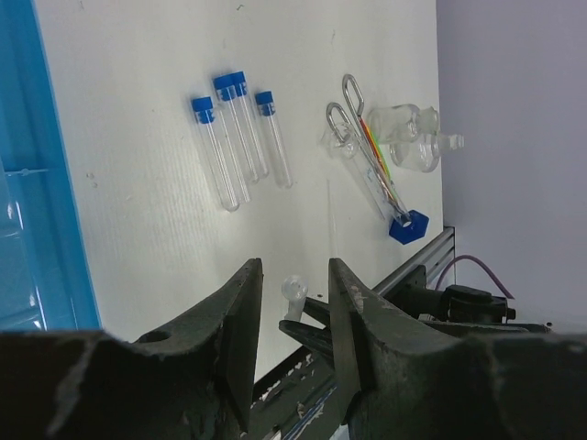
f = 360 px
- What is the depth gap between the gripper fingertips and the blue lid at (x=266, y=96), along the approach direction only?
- 0.182 m
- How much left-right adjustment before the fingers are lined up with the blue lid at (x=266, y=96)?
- 0.023 m to the left
